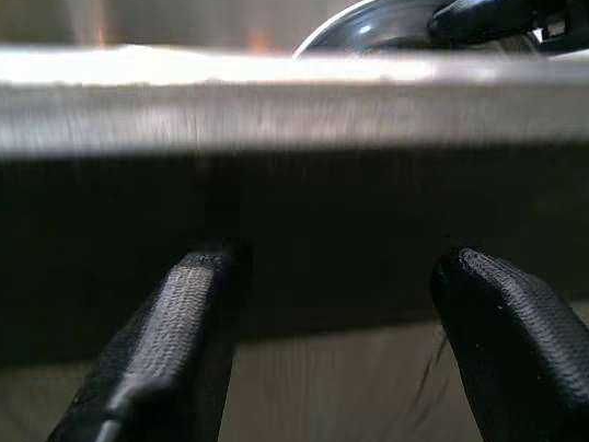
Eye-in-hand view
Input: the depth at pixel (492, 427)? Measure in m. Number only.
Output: 0.075
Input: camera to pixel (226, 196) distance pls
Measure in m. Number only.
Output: 0.101
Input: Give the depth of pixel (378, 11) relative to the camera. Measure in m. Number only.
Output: 0.278
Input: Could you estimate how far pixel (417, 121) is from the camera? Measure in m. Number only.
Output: 0.100
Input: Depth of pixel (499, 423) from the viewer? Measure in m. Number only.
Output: 0.072
